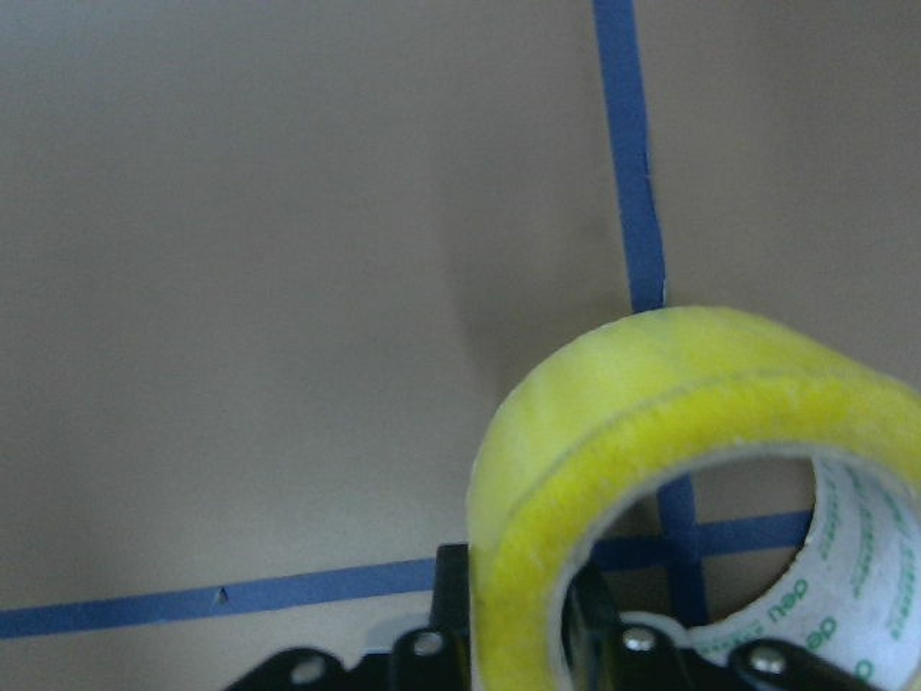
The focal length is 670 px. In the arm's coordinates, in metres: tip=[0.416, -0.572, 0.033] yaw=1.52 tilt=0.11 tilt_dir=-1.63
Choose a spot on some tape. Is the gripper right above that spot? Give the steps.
Tape: at (664, 395)
Where the gripper would land: (514, 591)
Offset right in the picture ≈ 0.030 m
Offset up in the picture ≈ 0.052 m
Picture right, in the arm's axes = (cos(yaw), sin(yaw)) = (cos(1.52), sin(1.52)) = (0.051, 0.999)
Picture up, in the arm's axes = (-sin(yaw), cos(yaw)) = (-0.999, 0.051)
Move = offset right × picture right + offset up × picture up = 0.030 × (0.051, 0.999) + 0.052 × (-0.999, 0.051) = (-0.050, 0.033) m
Goal = tip + move = (0.416, -0.572) + (-0.050, 0.033) = (0.366, -0.539) m
Distance to move = √((-0.050)² + 0.033²) = 0.060 m
Lined up (within 0.02 m)? 0.060 ≥ 0.02, so no
